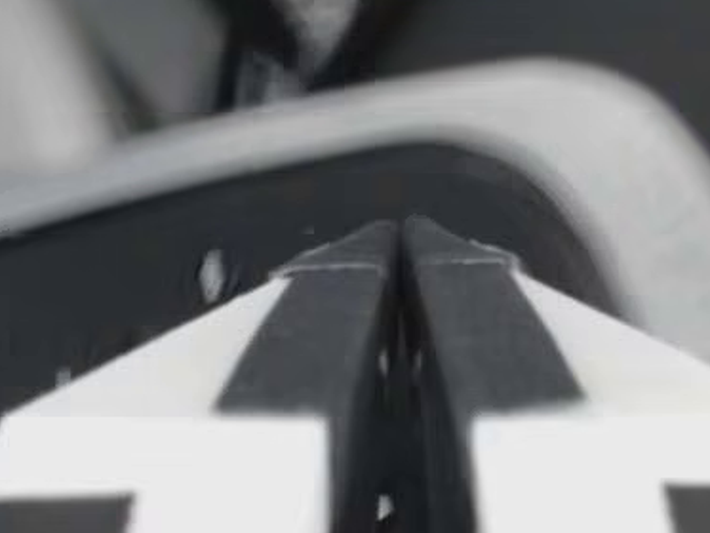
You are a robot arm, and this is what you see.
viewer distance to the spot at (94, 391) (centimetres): 7.5
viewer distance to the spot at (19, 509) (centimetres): 6.2
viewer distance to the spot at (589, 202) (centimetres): 19.0
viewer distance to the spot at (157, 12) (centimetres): 44.5
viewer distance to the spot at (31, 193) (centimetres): 20.1
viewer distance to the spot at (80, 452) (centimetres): 6.6
